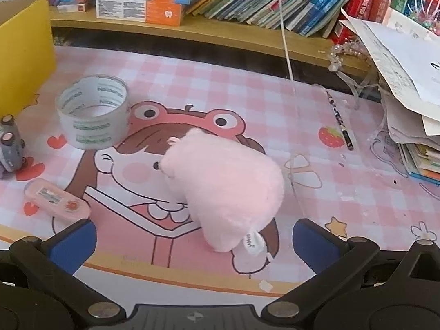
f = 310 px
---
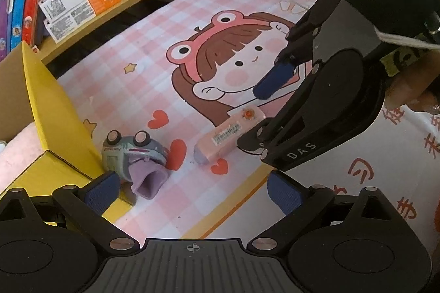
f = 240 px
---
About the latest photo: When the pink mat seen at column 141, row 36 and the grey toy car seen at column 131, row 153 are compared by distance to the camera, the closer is the grey toy car.
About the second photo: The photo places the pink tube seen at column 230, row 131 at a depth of 21.7cm.
